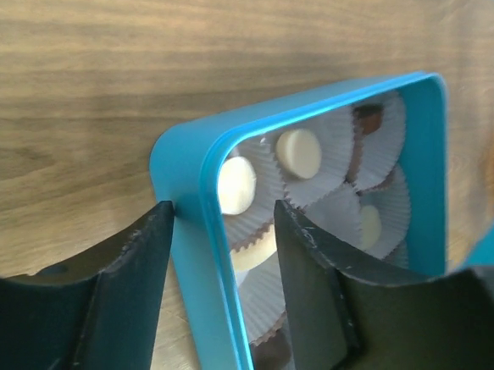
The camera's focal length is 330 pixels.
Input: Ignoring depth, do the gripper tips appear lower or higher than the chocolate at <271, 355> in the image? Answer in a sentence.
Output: The gripper tips are higher in the image.
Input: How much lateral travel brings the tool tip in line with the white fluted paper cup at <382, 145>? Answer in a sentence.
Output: The arm's lateral step to align the jaws with the white fluted paper cup at <382, 145> is 109mm to the right.
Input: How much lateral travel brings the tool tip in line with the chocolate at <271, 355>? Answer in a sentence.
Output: The arm's lateral step to align the jaws with the chocolate at <271, 355> is 29mm to the right.
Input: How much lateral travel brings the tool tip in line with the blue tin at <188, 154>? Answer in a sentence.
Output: The arm's lateral step to align the jaws with the blue tin at <188, 154> is 12mm to the left.
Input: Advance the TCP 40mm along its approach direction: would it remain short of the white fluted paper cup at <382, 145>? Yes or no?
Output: Yes.
